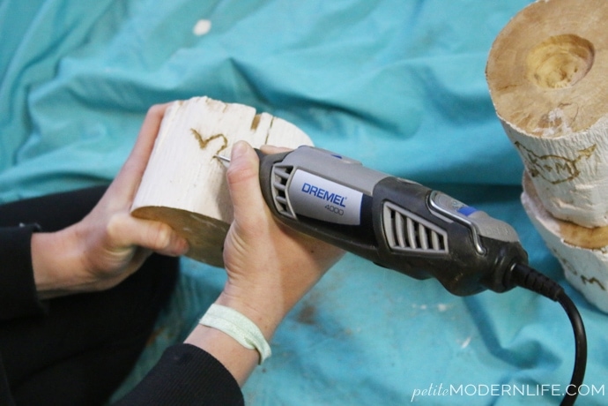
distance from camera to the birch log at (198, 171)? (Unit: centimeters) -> 73.0
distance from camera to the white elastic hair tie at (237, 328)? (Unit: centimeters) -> 66.6
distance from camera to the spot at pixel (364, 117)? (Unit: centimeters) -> 93.1
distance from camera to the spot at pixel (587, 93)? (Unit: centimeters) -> 63.3
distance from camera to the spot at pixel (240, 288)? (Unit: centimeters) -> 67.8
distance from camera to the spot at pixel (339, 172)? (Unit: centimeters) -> 64.6
